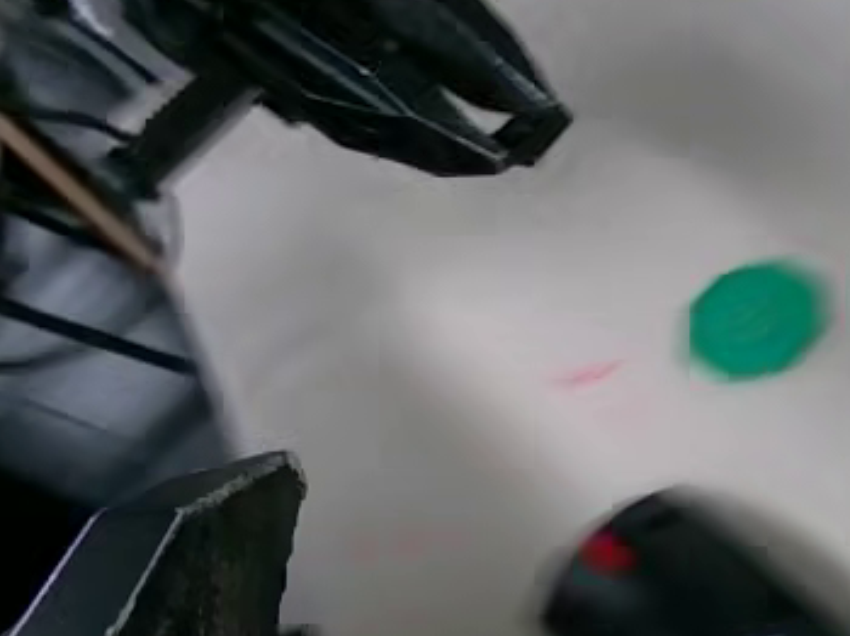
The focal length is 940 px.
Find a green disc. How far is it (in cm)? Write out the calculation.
Pixel: (763, 314)
Edges: (690, 320), (826, 320)
Span in pixels = 826 - 690 = 136 px
Physical span: about 4.5 cm
Distance = focal length * physical span / span in pixels = 940 * 4.5 / 136 = 31.1 cm
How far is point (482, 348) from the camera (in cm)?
37.1
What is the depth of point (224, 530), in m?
0.080
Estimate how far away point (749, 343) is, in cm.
30.8
